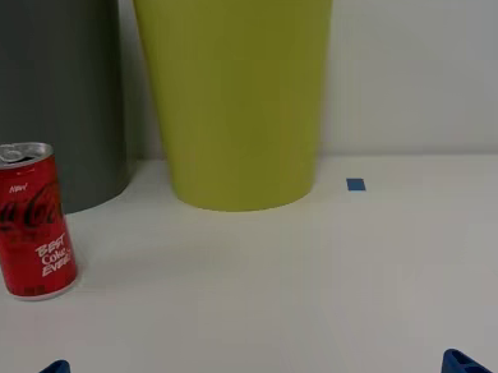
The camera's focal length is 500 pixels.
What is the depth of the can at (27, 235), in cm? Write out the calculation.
True span ≈ 11.1 cm
Endpoints: (9, 144), (40, 297)
Apparent span = √((40 - 9)² + (297 - 144)²) = 156 px
Distance = focal length · true span / apparent span = 500 · 11.1 / 156 = 35.6 cm
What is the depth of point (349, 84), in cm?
61.6
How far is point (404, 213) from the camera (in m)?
0.484
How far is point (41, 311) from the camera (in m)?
0.352
